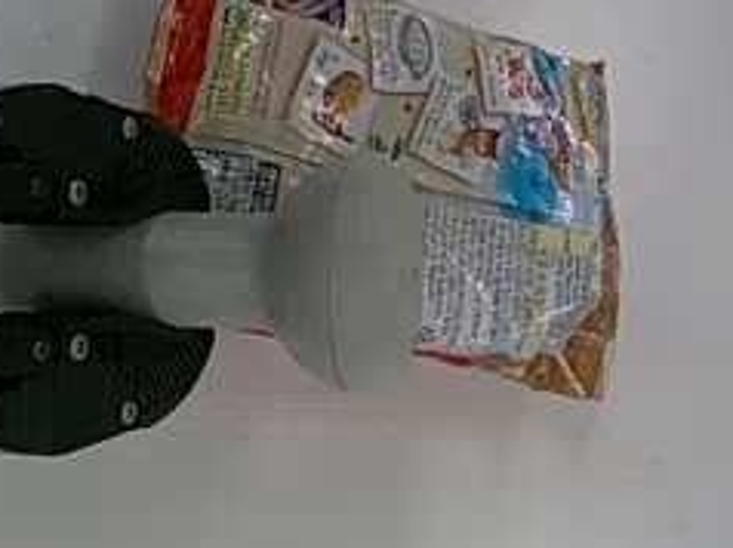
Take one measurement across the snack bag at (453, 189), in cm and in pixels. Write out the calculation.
Physical size ≈ 20.2 cm
Edge pixels: (149, 84), (617, 246)
Apparent size = √((617 − 149)² + (246 − 84)²) = 495 px
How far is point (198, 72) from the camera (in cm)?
24.0
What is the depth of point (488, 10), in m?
0.364
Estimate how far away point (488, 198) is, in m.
0.272
